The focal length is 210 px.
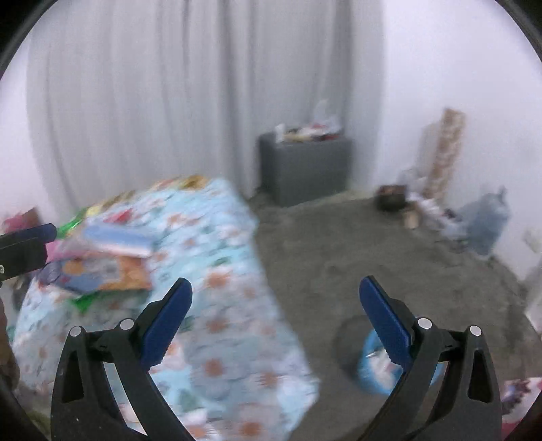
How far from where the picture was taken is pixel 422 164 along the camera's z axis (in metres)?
1.361

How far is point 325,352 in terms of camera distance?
61.1 centimetres

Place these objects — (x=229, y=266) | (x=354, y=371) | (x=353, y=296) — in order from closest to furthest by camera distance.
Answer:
1. (x=229, y=266)
2. (x=354, y=371)
3. (x=353, y=296)

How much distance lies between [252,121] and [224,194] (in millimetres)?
834

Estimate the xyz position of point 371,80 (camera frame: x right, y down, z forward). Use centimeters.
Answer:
(61.6, -91.4, 99.0)

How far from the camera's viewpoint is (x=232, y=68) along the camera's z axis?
0.892m

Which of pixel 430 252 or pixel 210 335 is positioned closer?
pixel 210 335

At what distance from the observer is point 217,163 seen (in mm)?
1161

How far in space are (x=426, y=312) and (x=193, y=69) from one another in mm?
1656

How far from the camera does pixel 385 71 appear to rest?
2.835ft

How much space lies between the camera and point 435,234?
1.038 meters

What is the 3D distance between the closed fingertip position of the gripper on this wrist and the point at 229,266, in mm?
203

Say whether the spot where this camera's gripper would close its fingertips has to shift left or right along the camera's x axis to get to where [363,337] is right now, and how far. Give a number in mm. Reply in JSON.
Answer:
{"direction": "right", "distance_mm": 327}

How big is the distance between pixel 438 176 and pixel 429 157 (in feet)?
0.938

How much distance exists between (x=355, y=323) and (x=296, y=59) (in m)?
1.495

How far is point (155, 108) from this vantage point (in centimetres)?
88.0

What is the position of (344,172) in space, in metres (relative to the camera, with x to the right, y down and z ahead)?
(0.465, -0.342, 1.322)

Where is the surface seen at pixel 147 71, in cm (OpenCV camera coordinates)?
(-68.7, -82.1, 72.9)

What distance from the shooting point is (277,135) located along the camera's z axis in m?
1.121

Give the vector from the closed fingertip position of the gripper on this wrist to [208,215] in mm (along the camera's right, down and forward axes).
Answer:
(-140, -53, 292)

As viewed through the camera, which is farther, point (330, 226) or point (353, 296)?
point (330, 226)

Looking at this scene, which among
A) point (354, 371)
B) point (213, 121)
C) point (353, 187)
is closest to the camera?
point (354, 371)

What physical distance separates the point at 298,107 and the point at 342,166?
510 millimetres

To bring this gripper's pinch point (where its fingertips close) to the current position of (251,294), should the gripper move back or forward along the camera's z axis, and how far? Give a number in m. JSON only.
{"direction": "forward", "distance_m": 0.156}

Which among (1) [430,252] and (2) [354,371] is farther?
(1) [430,252]

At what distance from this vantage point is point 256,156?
129.4 centimetres

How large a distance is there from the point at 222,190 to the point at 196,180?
9.6 cm
